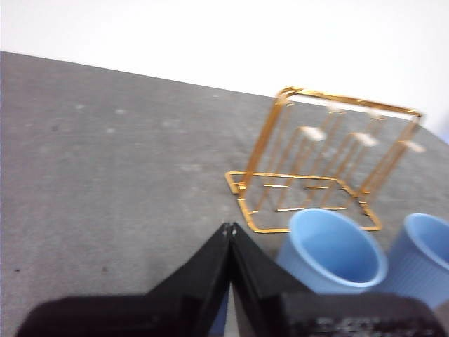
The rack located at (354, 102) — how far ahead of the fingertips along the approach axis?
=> 11.4 inches
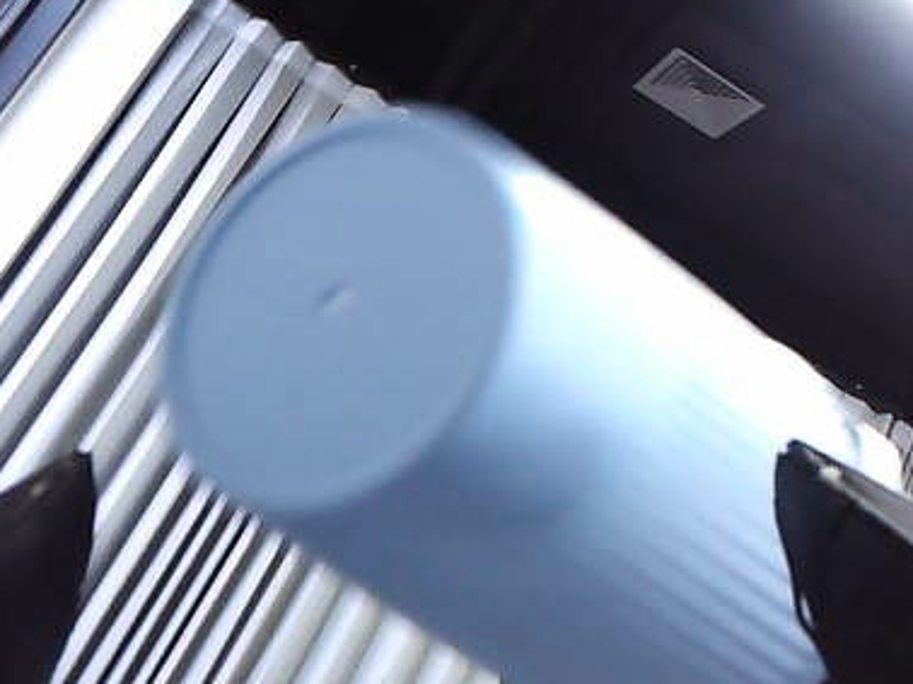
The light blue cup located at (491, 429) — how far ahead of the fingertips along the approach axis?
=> 0.5 inches
